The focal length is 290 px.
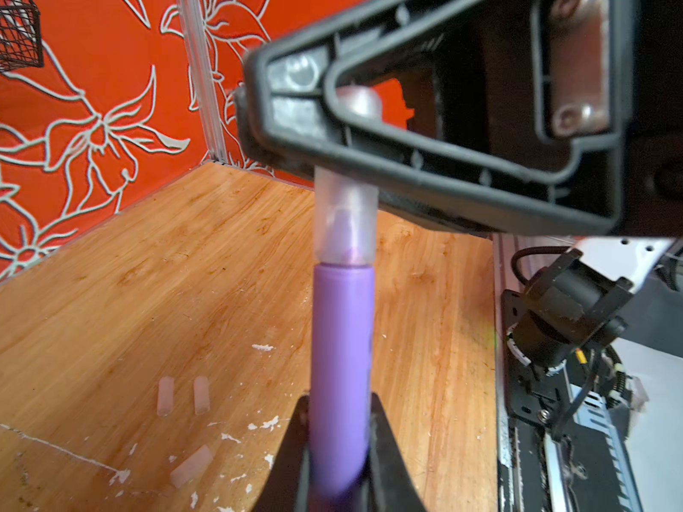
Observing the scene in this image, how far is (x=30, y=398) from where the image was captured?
319mm

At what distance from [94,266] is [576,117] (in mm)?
610

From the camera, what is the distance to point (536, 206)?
0.206 ft

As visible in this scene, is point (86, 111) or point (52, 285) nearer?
point (52, 285)

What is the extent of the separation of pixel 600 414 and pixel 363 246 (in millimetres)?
462

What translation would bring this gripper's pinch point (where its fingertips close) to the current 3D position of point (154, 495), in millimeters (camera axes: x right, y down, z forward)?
(-173, 163, 176)

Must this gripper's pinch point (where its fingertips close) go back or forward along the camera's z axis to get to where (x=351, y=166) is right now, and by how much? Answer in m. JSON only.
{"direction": "back", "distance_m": 0.039}

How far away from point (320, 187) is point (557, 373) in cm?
45.5

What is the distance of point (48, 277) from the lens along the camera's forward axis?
0.439 metres

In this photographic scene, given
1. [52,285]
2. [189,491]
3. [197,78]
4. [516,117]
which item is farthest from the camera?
[197,78]

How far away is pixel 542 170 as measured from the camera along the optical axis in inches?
2.61

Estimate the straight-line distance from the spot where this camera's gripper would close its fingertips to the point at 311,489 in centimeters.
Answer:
2.6

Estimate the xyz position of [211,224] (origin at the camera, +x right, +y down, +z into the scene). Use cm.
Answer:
(-25.9, -6.1, 56.2)

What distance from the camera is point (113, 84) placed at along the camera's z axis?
51.7 cm

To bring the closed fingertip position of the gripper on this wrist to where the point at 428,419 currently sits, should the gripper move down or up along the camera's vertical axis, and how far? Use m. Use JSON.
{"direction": "down", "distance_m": 0.127}

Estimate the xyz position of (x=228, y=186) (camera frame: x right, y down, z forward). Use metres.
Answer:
(-0.268, -0.156, 0.666)

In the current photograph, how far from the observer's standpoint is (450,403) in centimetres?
35.4

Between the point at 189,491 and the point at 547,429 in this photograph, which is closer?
the point at 189,491

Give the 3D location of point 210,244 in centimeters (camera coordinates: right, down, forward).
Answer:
(-24.1, -2.1, 52.0)

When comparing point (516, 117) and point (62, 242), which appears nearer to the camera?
point (516, 117)

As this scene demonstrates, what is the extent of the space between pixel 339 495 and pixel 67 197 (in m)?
0.677

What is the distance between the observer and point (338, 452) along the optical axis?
0.066m

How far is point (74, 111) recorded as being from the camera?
47.3cm

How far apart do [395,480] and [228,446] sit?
0.306 metres

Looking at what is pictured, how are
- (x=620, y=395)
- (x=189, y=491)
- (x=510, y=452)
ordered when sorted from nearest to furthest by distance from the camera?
(x=189, y=491) → (x=510, y=452) → (x=620, y=395)

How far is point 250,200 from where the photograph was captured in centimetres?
63.0

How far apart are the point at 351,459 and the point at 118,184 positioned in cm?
71.7
